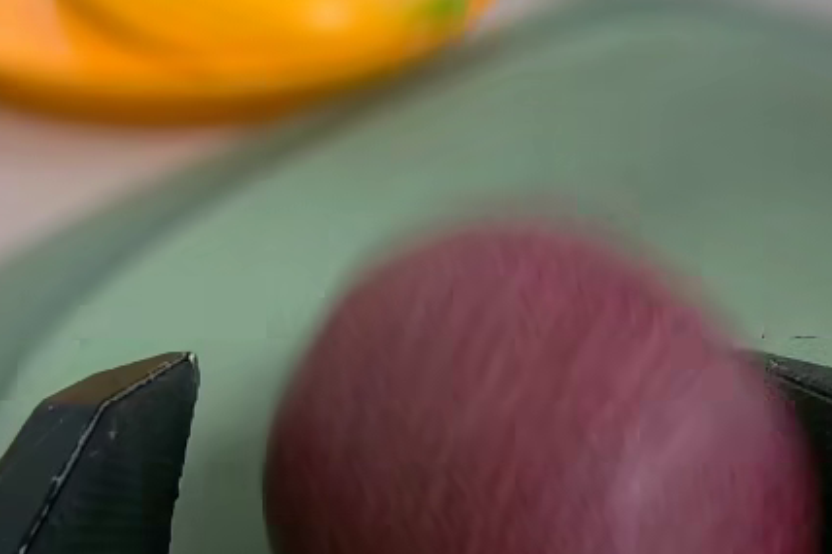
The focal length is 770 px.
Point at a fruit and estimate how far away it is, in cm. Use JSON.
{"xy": [543, 500], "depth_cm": 6.3}
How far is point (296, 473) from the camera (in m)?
0.072
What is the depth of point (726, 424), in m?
0.068
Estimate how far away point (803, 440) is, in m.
0.082
